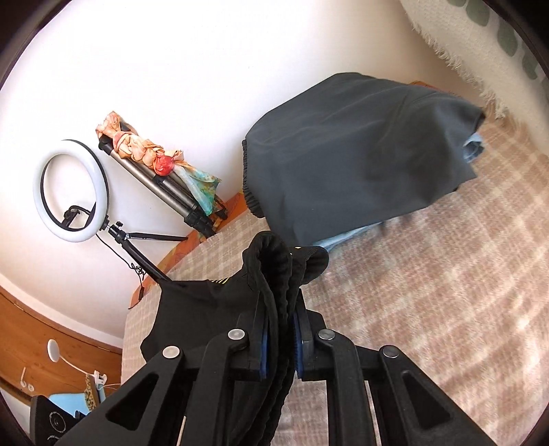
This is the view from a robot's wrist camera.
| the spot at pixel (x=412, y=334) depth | 14 cm |
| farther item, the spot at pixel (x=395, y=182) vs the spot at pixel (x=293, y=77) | The spot at pixel (x=293, y=77) |
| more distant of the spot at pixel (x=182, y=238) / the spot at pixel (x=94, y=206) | The spot at pixel (x=182, y=238) |
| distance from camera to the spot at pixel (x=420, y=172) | 13 cm |
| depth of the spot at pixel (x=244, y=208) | 41 cm |
